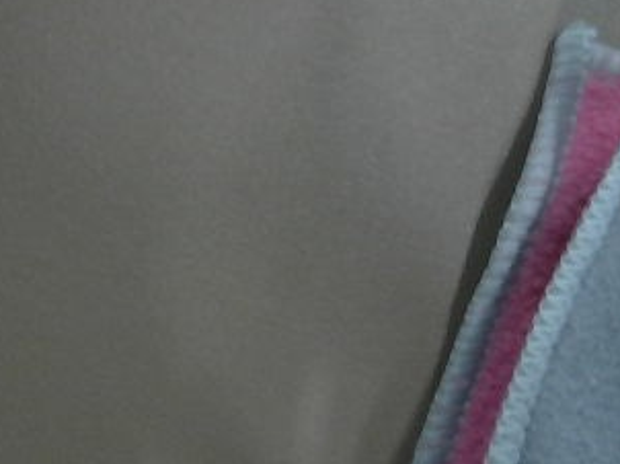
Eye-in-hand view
Q1. Is the surface at column 152, row 222 less than 300 millimetres out from the lens?
A1. Yep

Q2. how far away is the surface at column 181, row 198 from the camera in this shot
I need it in millimeters. Roughly is fine.
A2. 154

Q3. the camera and the surface at column 374, row 391 more than 340 millimetres apart?
A3. Nope

Q4. From the camera, how far is the surface at column 99, row 54 (millimeters)? Roughly is fine.
A4. 149

Q5. what depth is the surface at column 171, row 105 at
I need it in millimeters. Roughly is fine.
A5. 152

Q6. I want to know how far the surface at column 606, row 286 is from the camera. I need it in millimeters. Roughly is fine.
A6. 168

Q7. If I'm looking through this camera, how far away is the surface at column 458, row 200 (millimeters)? Roughly is fine.
A7. 167

Q8. What is the Euclidean distance between the surface at column 181, row 198 and the surface at column 99, row 54 (millimeters)? Roughly is fine.
A8. 25

